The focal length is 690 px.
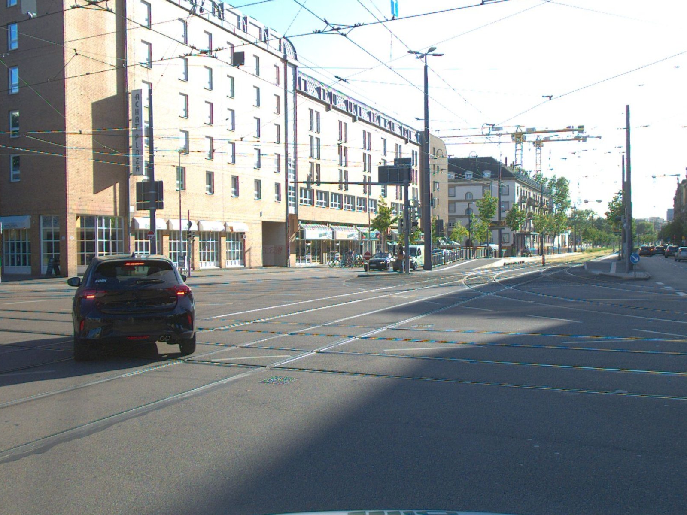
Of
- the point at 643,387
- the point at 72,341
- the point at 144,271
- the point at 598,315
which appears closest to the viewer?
the point at 643,387

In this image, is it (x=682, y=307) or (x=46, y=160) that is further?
(x=46, y=160)

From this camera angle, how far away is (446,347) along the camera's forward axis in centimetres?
1001

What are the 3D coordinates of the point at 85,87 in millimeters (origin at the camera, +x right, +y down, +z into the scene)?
(-16687, -10483, 45412)

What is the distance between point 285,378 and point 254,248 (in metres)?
57.4

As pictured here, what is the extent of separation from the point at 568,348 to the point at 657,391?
2.89 m

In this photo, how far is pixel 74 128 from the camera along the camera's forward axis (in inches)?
1756

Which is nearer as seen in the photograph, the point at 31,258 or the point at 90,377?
the point at 90,377

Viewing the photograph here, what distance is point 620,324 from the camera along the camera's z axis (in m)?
12.7

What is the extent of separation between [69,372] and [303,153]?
6641 centimetres

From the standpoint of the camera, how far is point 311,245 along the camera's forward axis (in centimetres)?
7736

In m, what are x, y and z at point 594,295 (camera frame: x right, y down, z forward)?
(7.19, 1.04, 19.65)

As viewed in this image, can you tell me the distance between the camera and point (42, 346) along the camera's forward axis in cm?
1031

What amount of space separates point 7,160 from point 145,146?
891 cm

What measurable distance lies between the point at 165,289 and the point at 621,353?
249 inches

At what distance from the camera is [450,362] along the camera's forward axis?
8.78 meters

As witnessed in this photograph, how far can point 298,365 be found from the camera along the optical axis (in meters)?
8.52

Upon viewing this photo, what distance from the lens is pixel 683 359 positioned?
349 inches

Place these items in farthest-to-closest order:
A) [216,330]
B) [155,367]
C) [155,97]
[155,97] → [216,330] → [155,367]

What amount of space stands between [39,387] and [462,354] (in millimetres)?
5152

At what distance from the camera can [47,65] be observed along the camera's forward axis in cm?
4508

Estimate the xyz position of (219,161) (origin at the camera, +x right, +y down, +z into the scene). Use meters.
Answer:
(-10.52, -7.82, 59.26)

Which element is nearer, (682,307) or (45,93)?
(682,307)
